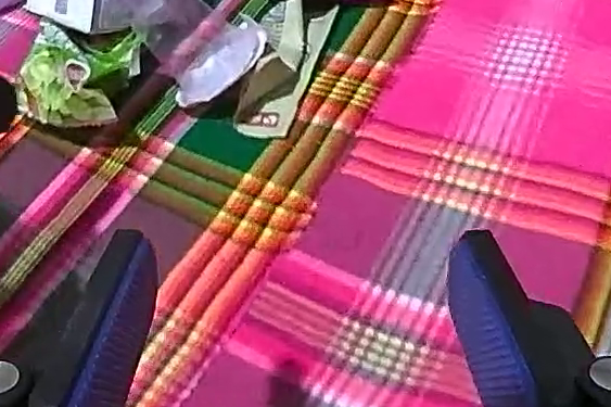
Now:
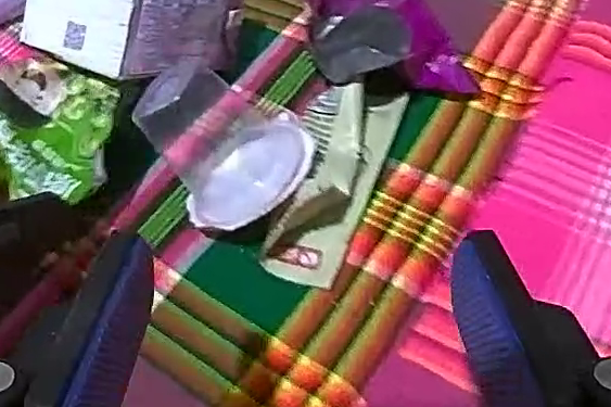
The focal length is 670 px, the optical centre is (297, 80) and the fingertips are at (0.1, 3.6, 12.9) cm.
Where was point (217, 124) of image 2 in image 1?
[194, 46]
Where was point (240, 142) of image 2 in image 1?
[212, 52]
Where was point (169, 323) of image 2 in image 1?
[166, 177]
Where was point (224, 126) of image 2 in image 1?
[199, 46]
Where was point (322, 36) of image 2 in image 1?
out of view
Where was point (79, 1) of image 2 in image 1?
out of view
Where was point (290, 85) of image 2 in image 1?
[249, 13]
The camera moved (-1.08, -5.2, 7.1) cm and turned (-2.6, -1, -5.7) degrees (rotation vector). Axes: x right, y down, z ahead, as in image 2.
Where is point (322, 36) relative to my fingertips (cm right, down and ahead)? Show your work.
In image 1: out of view, so can't triangulate
Depth by eye: about 23.0 cm
Right of the camera = (x - centre x) * depth / focal length = (322 - 297) * 23.0 / 670 = 0.9 cm
Down from the camera = (y - centre y) * depth / focal length = (36 - 80) * 23.0 / 670 = -1.5 cm
Offset = (right, down, depth) - fingertips = (0.9, -1.5, 23.0) - (0.1, 3.6, 12.9) = (0.8, -5.1, 10.1) cm
Between the fingers? no
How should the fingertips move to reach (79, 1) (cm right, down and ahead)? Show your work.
In image 1: out of view, so can't triangulate
Depth by eye: about 21.2 cm
Right of the camera: about -7.2 cm
Down from the camera: about -2.6 cm
Offset = (right, down, depth) - fingertips = (-7.2, -2.6, 21.2) - (0.1, 3.6, 12.9) = (-7.3, -6.2, 8.3) cm
Between the fingers? no
